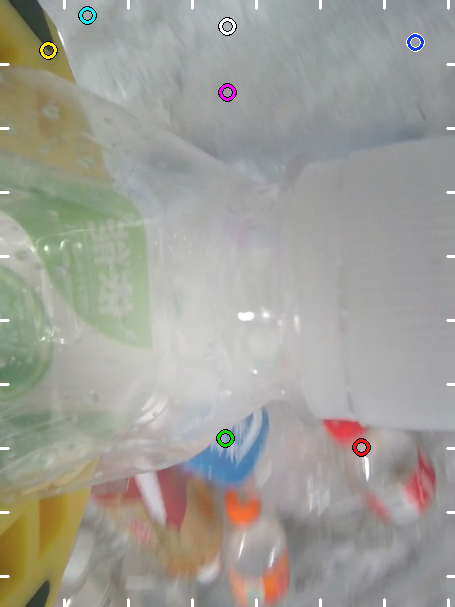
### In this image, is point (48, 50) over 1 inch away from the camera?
Yes

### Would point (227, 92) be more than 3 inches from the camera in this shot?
Yes

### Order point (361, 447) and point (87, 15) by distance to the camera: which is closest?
Point (87, 15)

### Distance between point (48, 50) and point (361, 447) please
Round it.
Around 12 inches

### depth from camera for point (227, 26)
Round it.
Around 7 inches

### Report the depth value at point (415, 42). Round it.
Around 8 inches

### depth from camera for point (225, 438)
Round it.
Around 10 inches

